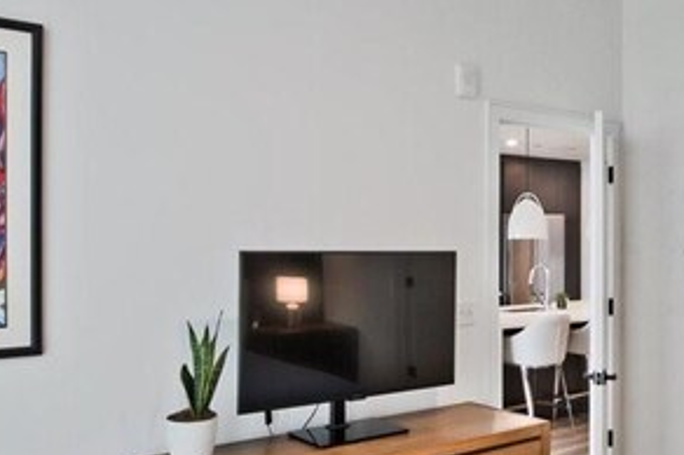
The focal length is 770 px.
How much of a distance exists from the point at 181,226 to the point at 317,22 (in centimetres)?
101

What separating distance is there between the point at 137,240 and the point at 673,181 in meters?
2.77

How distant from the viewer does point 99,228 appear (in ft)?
9.01

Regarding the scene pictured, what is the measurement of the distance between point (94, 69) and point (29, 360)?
97cm

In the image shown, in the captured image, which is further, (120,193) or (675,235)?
(675,235)

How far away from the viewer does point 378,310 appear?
10.1ft

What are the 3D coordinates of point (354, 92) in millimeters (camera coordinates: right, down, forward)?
(67, -574, 3307)

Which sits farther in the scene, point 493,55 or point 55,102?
point 493,55

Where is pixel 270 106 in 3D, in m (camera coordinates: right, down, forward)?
(-0.26, -0.47, 3.10)

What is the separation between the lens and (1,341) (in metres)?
2.58

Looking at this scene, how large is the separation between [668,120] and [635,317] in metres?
1.12

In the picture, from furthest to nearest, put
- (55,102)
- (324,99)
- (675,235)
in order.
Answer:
(675,235) → (324,99) → (55,102)

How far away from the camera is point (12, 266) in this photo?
2595 millimetres

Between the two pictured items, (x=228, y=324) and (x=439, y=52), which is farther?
(x=439, y=52)

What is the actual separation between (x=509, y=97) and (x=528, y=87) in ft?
0.50

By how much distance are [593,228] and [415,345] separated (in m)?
1.13

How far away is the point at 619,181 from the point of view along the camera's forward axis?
4.27 metres

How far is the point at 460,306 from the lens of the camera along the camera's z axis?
3630 mm

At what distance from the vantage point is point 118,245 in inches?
109

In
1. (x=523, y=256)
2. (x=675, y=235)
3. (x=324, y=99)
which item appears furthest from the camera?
(x=523, y=256)

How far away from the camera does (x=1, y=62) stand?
258 centimetres

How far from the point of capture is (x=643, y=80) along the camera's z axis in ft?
13.7

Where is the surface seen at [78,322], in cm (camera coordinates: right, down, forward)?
(-85, 31, 271)
